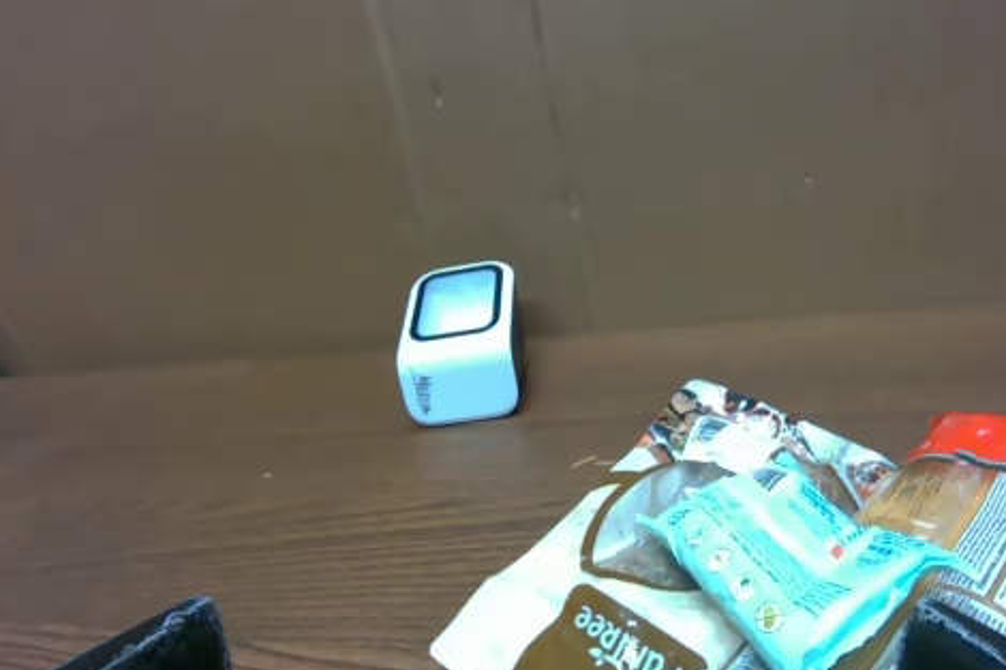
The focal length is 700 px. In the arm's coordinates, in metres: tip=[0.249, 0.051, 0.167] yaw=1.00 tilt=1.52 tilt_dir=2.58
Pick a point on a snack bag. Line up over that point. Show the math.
Snack bag: at (591, 641)
Going straight down, the gripper lands: below the picture
Offset right in the picture: about -0.015 m
Offset up in the picture: about 0.139 m
Picture right, in the arm's axes = (cos(yaw), sin(yaw)) = (cos(1.00), sin(1.00)) = (0.540, 0.841)
Picture up, in the arm's axes = (-sin(yaw), cos(yaw)) = (-0.841, 0.540)
Move = offset right * picture right + offset up * picture up = -0.015 * (0.540, 0.841) + 0.139 * (-0.841, 0.540) = (-0.125, 0.062) m
New position = tip + move = (0.249, 0.051) + (-0.125, 0.062) = (0.124, 0.113) m
Length of the move = sqrt((-0.125)^2 + 0.062^2) = 0.140 m
Lined up to begin with (within 0.02 m)? 0.140 >= 0.02, so no
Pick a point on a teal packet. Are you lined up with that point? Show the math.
Teal packet: at (810, 576)
Going straight down, the gripper lands: below the picture
Offset right in the picture: about 0.074 m
Offset up in the picture: about 0.132 m
Picture right, in the arm's axes = (cos(yaw), sin(yaw)) = (cos(1.00), sin(1.00)) = (0.540, 0.841)
Picture up, in the arm's axes = (-sin(yaw), cos(yaw)) = (-0.841, 0.540)
Move = offset right * picture right + offset up * picture up = 0.074 * (0.540, 0.841) + 0.132 * (-0.841, 0.540) = (-0.071, 0.134) m
New position = tip + move = (0.249, 0.051) + (-0.071, 0.134) = (0.178, 0.185) m
Length of the move = sqrt((-0.071)^2 + 0.134^2) = 0.152 m
Lined up (within 0.02 m)? 0.152 >= 0.02, so no
